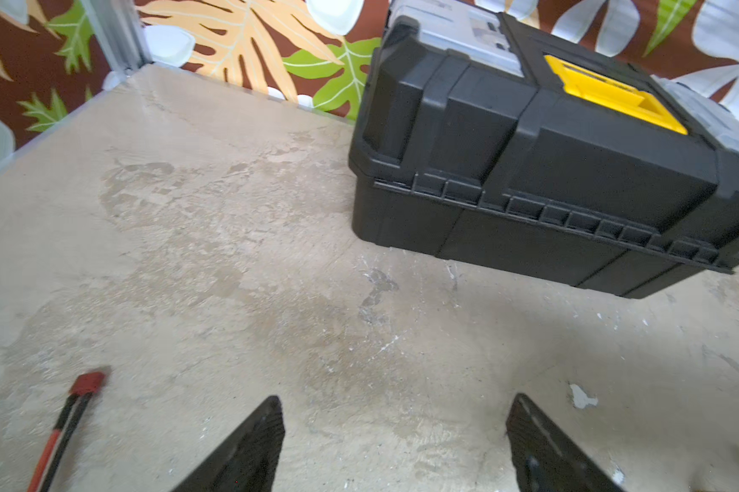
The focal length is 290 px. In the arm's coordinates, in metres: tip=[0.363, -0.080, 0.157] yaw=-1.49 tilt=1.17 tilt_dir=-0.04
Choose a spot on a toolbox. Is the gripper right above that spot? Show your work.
Toolbox: at (537, 161)
Going straight down, the gripper lands at: (344, 458)
Gap right in the picture: about 0.110 m
Gap up in the picture: about 0.168 m
Picture right, in the arm's axes = (cos(yaw), sin(yaw)) = (cos(-1.49), sin(-1.49)) = (0.081, -0.997)
Picture up, in the arm's axes = (-sin(yaw), cos(yaw)) = (0.997, 0.081)
Move = gap right * picture right + gap up * picture up = 0.110 * (0.081, -0.997) + 0.168 * (0.997, 0.081) = (0.176, -0.096) m
Target = tip + move = (0.363, -0.080) + (0.176, -0.096) = (0.539, -0.176) m
Distance to move = sqrt(0.176^2 + (-0.096)^2) = 0.200 m
Lined up (within 0.02 m)? 0.200 >= 0.02, so no
